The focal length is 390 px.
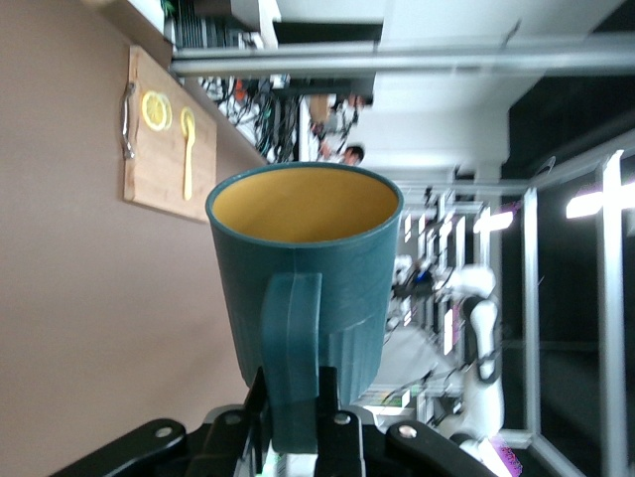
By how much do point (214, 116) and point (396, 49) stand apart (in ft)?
1.53

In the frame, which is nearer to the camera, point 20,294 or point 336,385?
point 336,385

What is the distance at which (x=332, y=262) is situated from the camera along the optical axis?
0.12 metres

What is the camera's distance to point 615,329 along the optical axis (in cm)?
120.9

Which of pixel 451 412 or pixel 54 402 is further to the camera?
pixel 451 412

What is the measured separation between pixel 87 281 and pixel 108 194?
0.12 metres

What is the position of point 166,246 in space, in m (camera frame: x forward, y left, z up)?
(0.699, 0.281, -0.008)

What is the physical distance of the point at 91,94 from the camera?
0.50 meters

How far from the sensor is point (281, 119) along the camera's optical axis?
1546 mm

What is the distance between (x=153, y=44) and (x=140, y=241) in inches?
13.08

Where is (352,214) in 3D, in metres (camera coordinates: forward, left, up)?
(0.189, -0.016, 0.014)

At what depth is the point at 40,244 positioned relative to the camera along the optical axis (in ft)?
1.37

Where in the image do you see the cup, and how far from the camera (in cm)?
[302,257], 12.2 cm

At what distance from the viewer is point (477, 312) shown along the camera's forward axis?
3.685 ft

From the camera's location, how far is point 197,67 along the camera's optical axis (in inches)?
27.85

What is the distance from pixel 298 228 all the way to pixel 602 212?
1279 mm

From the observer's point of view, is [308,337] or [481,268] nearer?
[308,337]

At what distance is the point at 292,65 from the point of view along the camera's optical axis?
0.71m
